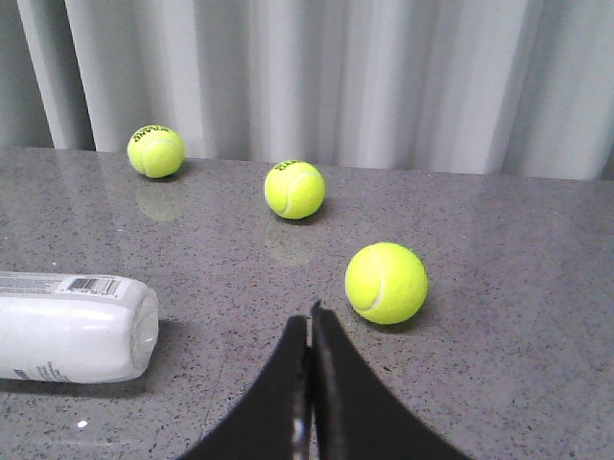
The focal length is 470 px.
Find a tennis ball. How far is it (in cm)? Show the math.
Pixel: (387, 282)
Opposite edges: (345, 283), (427, 283)
Size in pixels = 427 - 345 = 82 px
Real size: about 6.5 cm
Distance = focal length * real size / size in pixels = 470 * 6.5 / 82 = 37.3 cm
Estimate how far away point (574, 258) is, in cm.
49.1
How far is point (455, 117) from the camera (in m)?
0.651
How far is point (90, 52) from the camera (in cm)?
62.2
